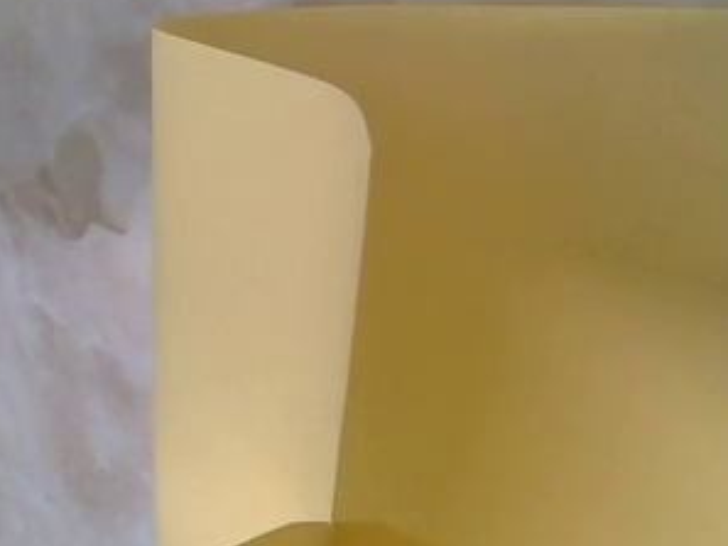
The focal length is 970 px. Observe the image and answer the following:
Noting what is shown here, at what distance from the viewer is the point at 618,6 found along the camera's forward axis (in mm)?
108

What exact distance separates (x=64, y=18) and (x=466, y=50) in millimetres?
143

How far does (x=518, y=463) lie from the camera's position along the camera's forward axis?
0.346ft

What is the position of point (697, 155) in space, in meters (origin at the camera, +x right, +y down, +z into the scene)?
(0.034, -0.012, 0.098)

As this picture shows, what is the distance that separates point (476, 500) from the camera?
0.344 feet

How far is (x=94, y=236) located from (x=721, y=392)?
16.6cm

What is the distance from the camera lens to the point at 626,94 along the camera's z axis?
9.8cm

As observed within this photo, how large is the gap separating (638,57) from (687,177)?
0.013 meters

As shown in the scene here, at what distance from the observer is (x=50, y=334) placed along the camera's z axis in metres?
0.270

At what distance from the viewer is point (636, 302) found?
0.103 metres

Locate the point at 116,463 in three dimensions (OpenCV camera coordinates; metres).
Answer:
(-0.066, 0.051, 0.258)

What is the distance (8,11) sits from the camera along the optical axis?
23.5cm

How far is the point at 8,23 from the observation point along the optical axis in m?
0.237

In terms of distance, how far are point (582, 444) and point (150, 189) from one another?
0.411 feet

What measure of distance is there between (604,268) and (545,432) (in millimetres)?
19

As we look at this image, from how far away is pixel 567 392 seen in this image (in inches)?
4.14

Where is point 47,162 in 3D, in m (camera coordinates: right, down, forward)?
(-0.080, -0.028, 0.241)
